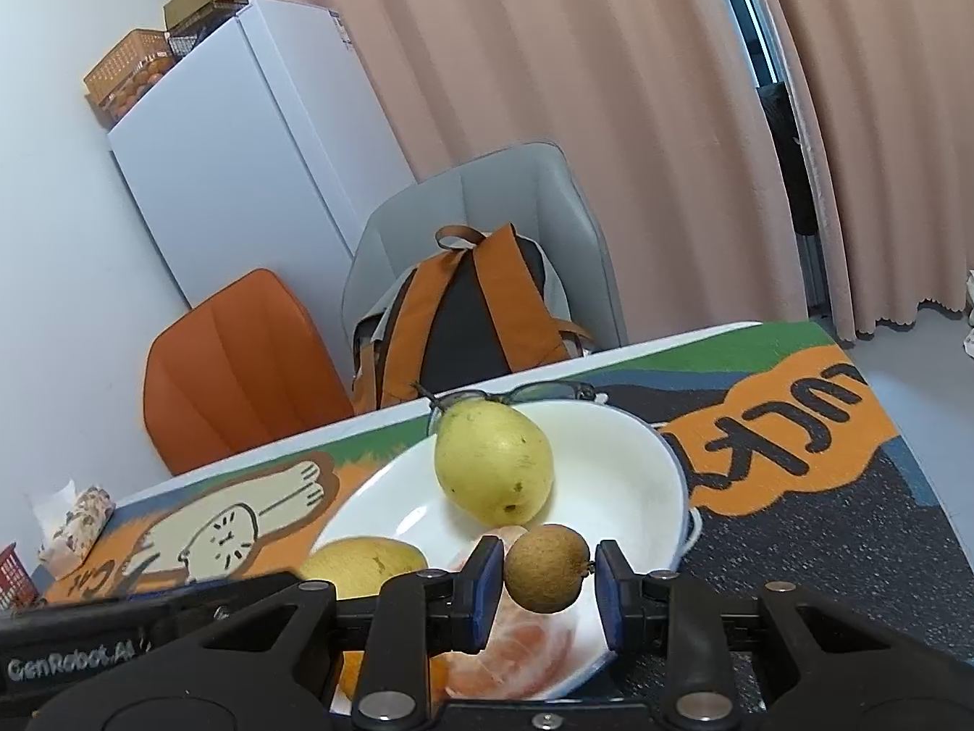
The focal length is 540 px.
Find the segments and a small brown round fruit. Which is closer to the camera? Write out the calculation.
Segments: at (525, 656), depth ≈ 18.7 cm
Small brown round fruit: at (547, 569), depth ≈ 13.5 cm
Depths: 13.5 < 18.7
Closer to the camera: small brown round fruit
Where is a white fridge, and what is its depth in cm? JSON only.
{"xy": [242, 153], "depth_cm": 90.3}
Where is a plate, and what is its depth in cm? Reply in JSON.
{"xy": [626, 479], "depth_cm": 25.9}
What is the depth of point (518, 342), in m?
0.646
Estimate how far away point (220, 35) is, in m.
0.744
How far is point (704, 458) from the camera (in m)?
0.287
